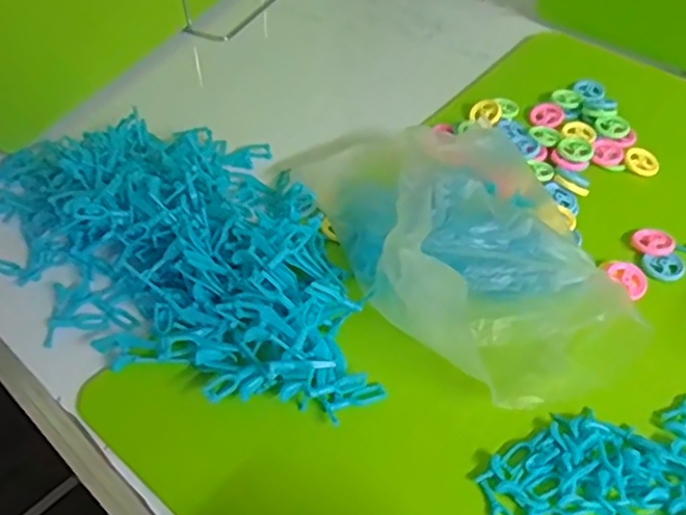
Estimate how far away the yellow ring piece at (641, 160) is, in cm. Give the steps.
Endpoints: (624, 162), (658, 162)
Actual size ≈ 2.9 cm
Size in pixels = 658 - 624 = 34 px
Focal length ≈ 650 px
Depth = focal length × actual size / size in pixels = 650 × 2.9 / 34 = 55.4 cm
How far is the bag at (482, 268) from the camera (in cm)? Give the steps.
Endpoints: (371, 130), (571, 394)
Actual size ≈ 23.5 cm
Size in pixels = √((571 - 371)² + (394 - 130)²) = 331 px
Depth = focal length × actual size / size in pixels = 650 × 23.5 / 331 = 46.1 cm
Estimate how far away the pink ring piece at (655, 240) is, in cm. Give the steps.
Endpoints: (629, 238), (675, 246)
Actual size ≈ 3.6 cm
Size in pixels = √((675 - 629)² + (246 - 238)²) = 47 px
Depth = focal length × actual size / size in pixels = 650 × 3.6 / 47 = 49.8 cm
